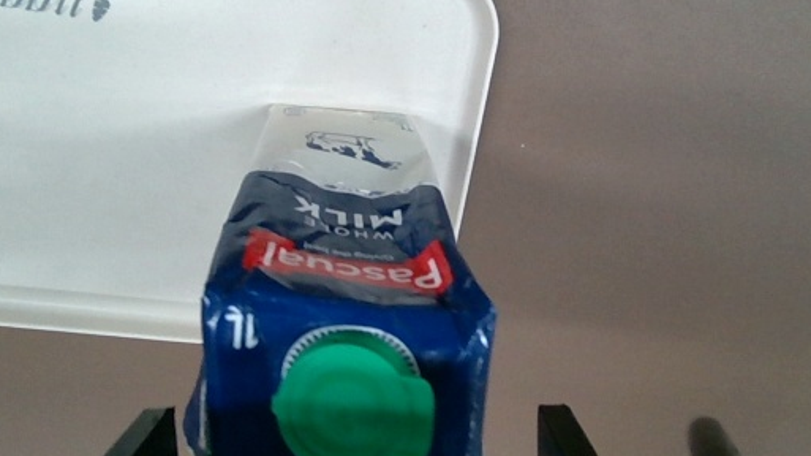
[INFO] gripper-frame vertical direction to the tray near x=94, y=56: Up
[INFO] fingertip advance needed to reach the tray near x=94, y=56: 6 inches
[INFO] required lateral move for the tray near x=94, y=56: Left
